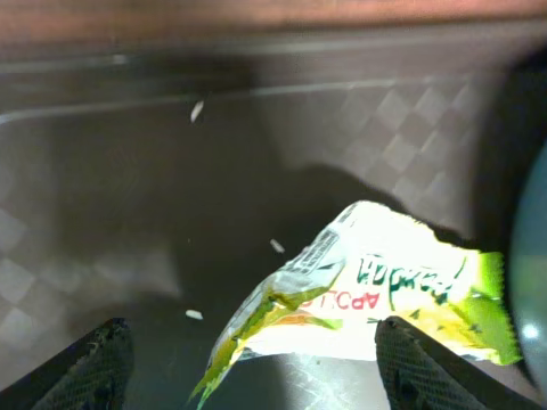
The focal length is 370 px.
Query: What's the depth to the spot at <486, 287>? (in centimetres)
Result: Approx. 15.2 centimetres.
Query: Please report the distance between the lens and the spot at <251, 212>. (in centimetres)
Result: Approx. 13.9 centimetres.
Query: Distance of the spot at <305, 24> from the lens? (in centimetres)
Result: Approx. 14.6 centimetres.
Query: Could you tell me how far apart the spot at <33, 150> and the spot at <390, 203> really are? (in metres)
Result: Approx. 0.134 metres.
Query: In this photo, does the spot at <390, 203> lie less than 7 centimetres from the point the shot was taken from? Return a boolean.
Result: False
